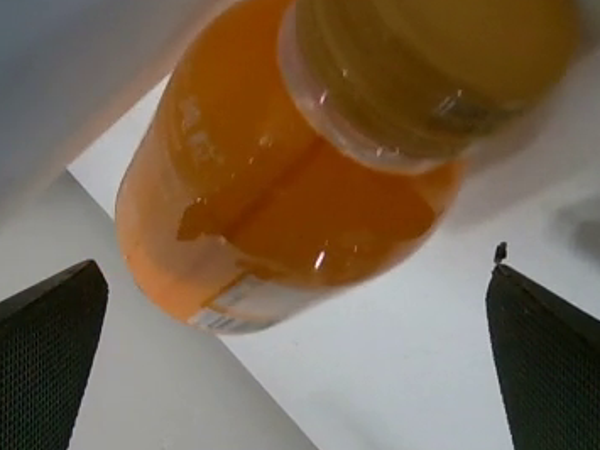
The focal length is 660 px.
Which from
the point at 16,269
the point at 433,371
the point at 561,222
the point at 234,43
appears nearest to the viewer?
the point at 234,43

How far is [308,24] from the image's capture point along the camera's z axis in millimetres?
98

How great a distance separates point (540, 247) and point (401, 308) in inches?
4.50

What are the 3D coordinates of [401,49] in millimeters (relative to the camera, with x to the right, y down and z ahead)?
(14, -24, 88)

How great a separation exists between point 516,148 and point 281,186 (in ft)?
0.184

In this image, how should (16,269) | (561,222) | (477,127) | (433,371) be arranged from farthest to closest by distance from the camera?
1. (16,269)
2. (433,371)
3. (561,222)
4. (477,127)

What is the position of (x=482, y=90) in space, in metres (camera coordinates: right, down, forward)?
(0.025, -0.018, 0.088)

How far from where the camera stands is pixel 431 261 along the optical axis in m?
0.215

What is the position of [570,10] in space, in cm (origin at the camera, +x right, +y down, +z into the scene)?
(4.2, -3.3, 10.0)

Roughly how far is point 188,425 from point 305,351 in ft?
1.861

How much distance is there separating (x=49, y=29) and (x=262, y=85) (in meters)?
0.035

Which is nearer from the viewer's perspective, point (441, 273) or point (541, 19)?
point (541, 19)

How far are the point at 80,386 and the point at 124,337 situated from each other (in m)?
0.922

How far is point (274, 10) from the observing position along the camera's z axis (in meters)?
0.120

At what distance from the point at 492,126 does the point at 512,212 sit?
0.230 feet

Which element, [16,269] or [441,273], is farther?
[16,269]

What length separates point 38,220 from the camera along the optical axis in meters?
1.056

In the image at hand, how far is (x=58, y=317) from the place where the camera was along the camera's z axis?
0.125 meters

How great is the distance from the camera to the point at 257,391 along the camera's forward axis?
102.6cm

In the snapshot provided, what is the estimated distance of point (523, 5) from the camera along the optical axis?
0.306 ft

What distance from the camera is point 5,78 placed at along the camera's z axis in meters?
0.099

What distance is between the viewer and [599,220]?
0.136 meters

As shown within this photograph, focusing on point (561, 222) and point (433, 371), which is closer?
point (561, 222)
